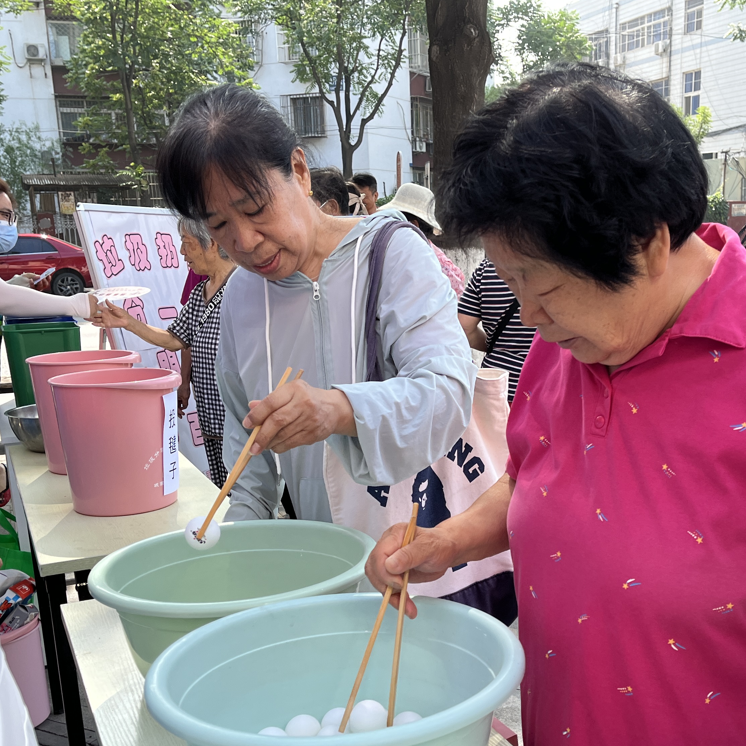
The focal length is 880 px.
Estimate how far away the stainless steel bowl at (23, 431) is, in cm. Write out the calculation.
Opposite edges: (23, 405), (35, 452)
Physical span ≈ 17.8 cm
Span in pixels = sqrt((35 - 23)^2 + (452 - 405)^2) = 49 px
Depth = focal length * physical span / span in pixels = 880 * 17.8 / 49 = 319.7 cm
